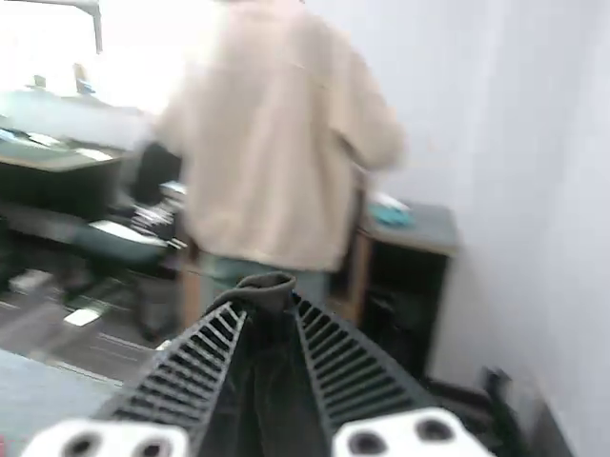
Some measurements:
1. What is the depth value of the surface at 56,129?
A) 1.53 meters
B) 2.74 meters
B)
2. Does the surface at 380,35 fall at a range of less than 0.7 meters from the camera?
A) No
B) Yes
A)
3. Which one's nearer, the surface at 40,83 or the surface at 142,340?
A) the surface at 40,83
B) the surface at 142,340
B)
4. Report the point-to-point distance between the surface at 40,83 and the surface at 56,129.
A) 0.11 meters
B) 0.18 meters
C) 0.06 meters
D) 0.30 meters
D)
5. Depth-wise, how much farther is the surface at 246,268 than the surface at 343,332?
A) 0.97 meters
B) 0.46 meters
A)
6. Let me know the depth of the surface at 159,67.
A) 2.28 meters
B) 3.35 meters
A)
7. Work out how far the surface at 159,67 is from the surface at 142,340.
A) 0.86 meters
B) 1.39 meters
B)
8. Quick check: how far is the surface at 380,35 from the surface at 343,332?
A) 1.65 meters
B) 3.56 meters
A)
